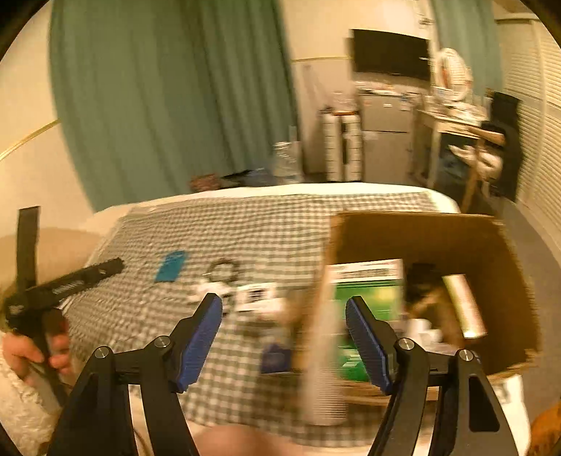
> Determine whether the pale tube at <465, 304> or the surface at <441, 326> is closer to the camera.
Looks like the pale tube at <465, 304>.
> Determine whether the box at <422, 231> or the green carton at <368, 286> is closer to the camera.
Looks like the green carton.
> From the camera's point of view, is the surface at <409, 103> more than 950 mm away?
Yes.
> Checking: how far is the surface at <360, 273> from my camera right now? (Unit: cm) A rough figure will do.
That's 26 cm.
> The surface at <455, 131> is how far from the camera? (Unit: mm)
The depth is 1259 mm.
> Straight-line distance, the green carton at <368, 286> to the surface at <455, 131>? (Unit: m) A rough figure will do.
Roughly 1.85 m.
